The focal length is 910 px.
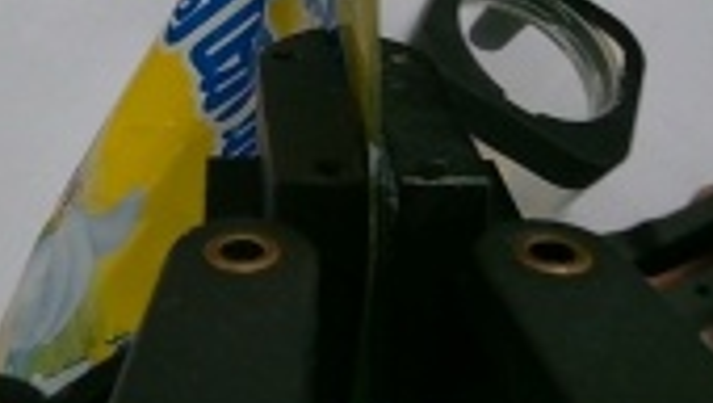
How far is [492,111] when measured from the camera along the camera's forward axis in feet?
0.885

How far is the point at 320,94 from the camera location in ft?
0.319

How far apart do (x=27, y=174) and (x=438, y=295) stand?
22.7 cm

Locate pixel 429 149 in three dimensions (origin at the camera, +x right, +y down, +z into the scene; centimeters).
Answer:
(0.7, -0.5, 8.8)

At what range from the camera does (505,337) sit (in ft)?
0.234

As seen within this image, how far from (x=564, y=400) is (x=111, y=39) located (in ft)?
0.945

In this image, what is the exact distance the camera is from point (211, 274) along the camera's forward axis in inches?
2.81

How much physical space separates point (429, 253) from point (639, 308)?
1.9 cm

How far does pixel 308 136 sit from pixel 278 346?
0.030 meters

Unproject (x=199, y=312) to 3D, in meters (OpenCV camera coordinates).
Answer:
(-0.012, 0.008, 0.067)

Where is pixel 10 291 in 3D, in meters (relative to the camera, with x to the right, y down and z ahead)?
(-0.102, 0.027, 0.262)

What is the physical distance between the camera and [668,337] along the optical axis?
68mm

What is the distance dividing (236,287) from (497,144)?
0.213 meters

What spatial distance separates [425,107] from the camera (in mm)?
96

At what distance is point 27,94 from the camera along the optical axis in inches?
11.63

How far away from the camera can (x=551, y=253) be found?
7.9 cm

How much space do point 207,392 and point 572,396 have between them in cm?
2.3

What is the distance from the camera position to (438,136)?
0.090 metres
